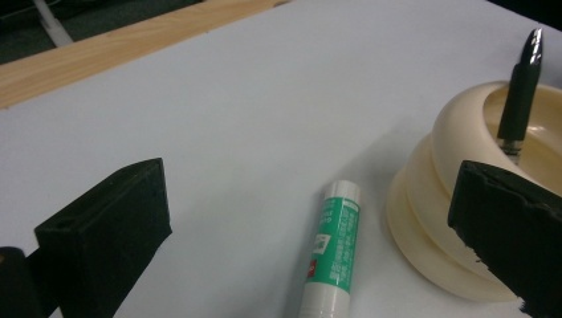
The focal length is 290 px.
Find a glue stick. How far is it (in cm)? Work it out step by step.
Location: (332, 256)
Opposite edges: (313, 247), (354, 252)
Size in pixels = sqrt((354 - 313)^2 + (252 - 247)^2) = 41 px
Real size: about 2.4 cm
Depth = focal length * real size / size in pixels = 290 * 2.4 / 41 = 17.0 cm
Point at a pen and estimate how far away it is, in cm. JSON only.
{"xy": [521, 100], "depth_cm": 15.0}
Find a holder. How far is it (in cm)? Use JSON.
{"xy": [430, 213], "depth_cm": 15.4}
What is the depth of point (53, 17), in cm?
127.4
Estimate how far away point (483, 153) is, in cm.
12.4
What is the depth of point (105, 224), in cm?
6.2
